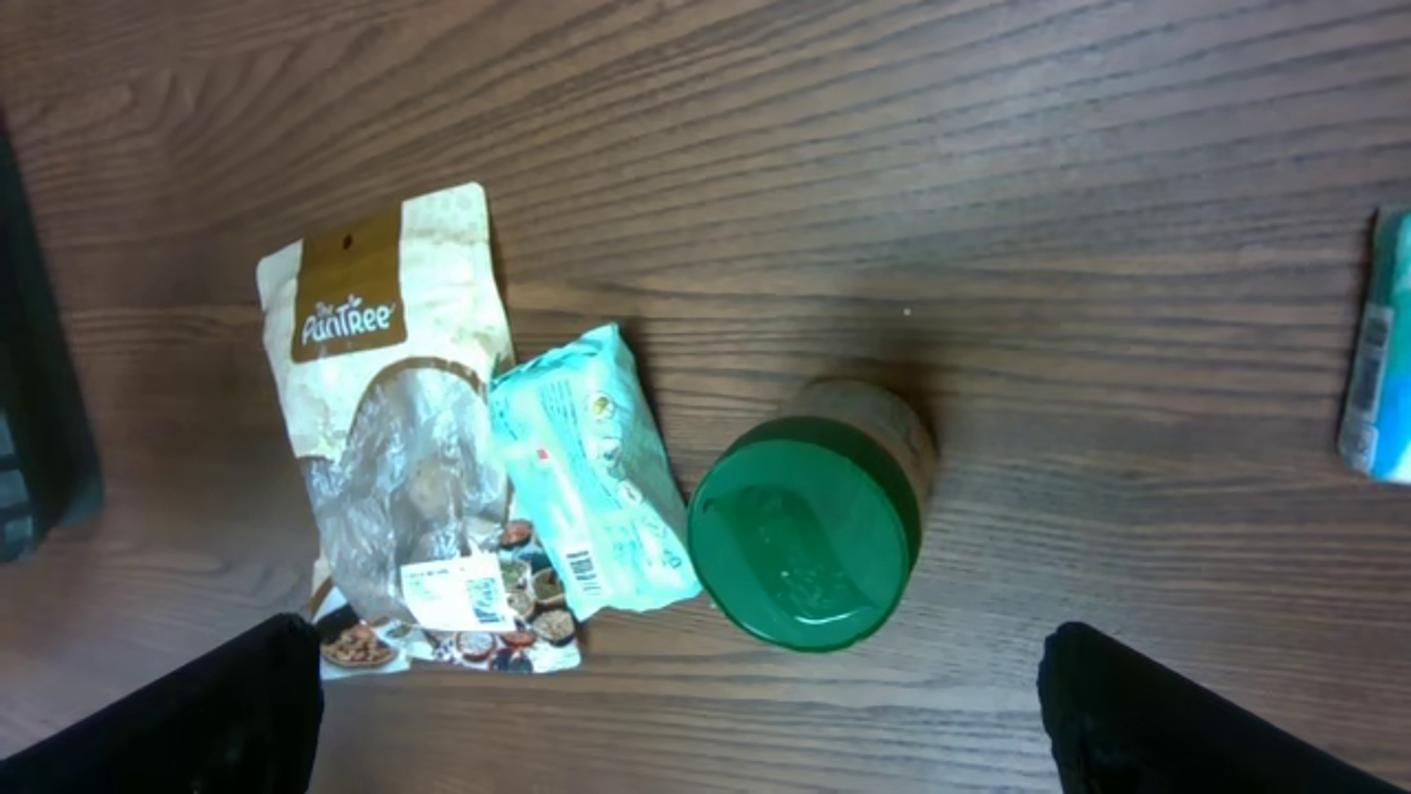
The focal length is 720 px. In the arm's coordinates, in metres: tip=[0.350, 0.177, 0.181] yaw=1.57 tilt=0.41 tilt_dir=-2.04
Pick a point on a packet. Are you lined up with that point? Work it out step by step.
Packet: pixel (576, 428)
Going straight down, the gripper lands at: (863, 410)
Offset right in the image ≈ -0.114 m
Offset up in the image ≈ -0.026 m
Image right, in the arm's axes = (cos(yaw), sin(yaw)) = (cos(1.57), sin(1.57)) = (0.001, 1.000)
Image up, in the arm's axes = (-sin(yaw), cos(yaw)) = (-1.000, 0.001)
Move = offset right × image right + offset up × image up = -0.114 × (0.001, 1.000) + (-0.026) × (-1.000, 0.001) = (0.026, -0.114) m
Goal = tip + move = (0.350, 0.177) + (0.026, -0.114) = (0.376, 0.063) m
Length of the move = √(0.026² + (-0.114)²) = 0.117 m
Lined up (within 0.02 m)? 0.117 ≥ 0.02, so no
